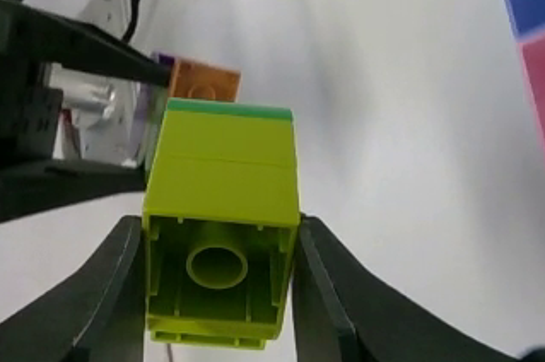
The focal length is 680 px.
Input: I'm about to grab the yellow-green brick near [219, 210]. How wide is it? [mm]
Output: 31 mm.
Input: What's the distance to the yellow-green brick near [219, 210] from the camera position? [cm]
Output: 13.5 cm.
